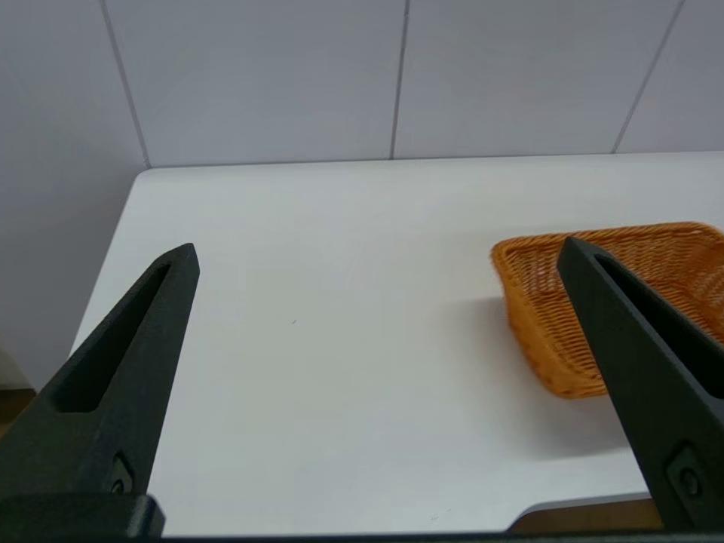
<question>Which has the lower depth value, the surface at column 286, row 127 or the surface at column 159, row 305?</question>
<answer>surface at column 159, row 305</answer>
